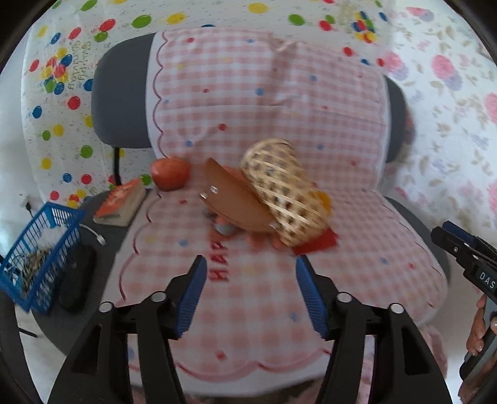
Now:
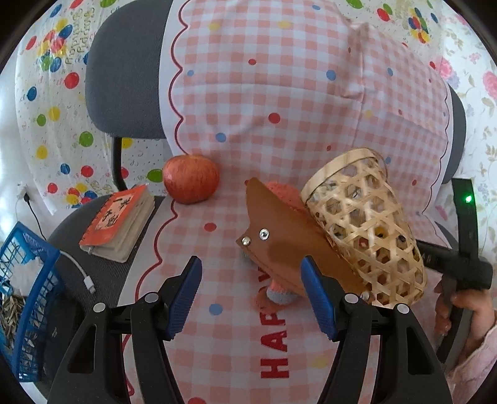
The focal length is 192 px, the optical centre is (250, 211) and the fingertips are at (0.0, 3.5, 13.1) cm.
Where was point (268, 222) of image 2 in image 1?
[218, 183]
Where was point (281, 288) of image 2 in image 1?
[225, 222]
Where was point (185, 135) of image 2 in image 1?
[165, 144]
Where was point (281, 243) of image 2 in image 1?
[225, 195]
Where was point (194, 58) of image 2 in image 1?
[168, 90]
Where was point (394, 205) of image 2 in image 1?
[296, 167]
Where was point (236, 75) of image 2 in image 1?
[196, 100]
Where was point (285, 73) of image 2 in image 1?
[227, 96]
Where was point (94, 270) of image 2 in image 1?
[104, 232]
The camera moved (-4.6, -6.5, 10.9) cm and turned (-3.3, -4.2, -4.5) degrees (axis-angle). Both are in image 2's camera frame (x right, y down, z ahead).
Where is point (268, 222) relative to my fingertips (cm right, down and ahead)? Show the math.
Match in image 1: (218, 183)
Lens distortion: small
Corrected for the turn = (218, 183) rotated by (3.3, 4.2, 4.5) degrees = (235, 170)
Shift in y = 170 - 222 = -52 px
Pixels from centre = 170 - 211 = -41 px
Depth = (focal length * move down - pixels from centre * move ahead) / shift = (192 * (-6.5) - (-41) * 10.9) / (-52) = (-1248 - (-446.9)) / (-52) = -801.1 / (-52) = 15.4 cm
Right of the camera = (x - centre x) * depth / focal length = (268 - 250) * 15.4 / 192 = 1.4 cm
Down from the camera = (y - centre y) * depth / focal length = (222 - 211) * 15.4 / 192 = 0.9 cm
From the fingertips = (right, down, depth) - fingertips = (1.4, 0.9, 15.4) - (0.0, 3.5, 13.1) = (1.4, -2.6, 2.3) cm
Would the fingertips close on that exact spot? no
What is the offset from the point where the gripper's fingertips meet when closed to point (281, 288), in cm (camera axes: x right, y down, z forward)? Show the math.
Match in image 1: (225, 222)
Lens distortion: small
Corrected for the turn = (225, 222) rotated by (3.3, 4.2, 4.5) degrees = (239, 209)
Shift in y = 209 - 288 = -79 px
Pixels from centre = 209 - 211 = -2 px
Depth = (focal length * move down - pixels from centre * move ahead) / shift = (192 * (-6.5) - (-2) * 10.9) / (-79) = (-1248 - (-21.8)) / (-79) = -1226.2 / (-79) = 15.5 cm
Right of the camera: about 2.7 cm
Down from the camera: about 6.7 cm
From the fingertips = (right, down, depth) - fingertips = (2.7, 6.7, 15.5) - (0.0, 3.5, 13.1) = (2.7, 3.2, 2.4) cm
Would the fingertips close on that exact spot? no
